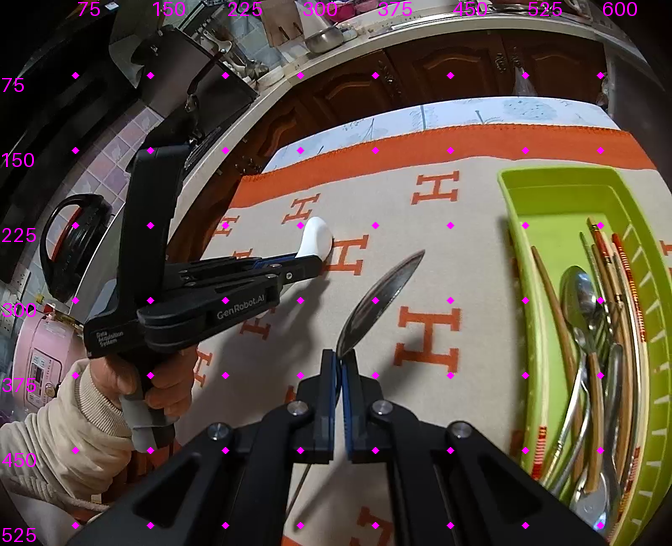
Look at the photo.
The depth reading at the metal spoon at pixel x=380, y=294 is 11.5cm.
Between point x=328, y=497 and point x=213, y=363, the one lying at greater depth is point x=213, y=363.
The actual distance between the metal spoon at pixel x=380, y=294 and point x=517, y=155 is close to 23.7cm.
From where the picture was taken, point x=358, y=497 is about 13.3cm away.
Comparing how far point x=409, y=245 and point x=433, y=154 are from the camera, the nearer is point x=409, y=245.
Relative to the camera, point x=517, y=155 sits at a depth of 19.4cm.
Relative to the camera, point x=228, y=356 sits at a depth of 26.1cm.
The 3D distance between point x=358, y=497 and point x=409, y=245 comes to 20.3cm.
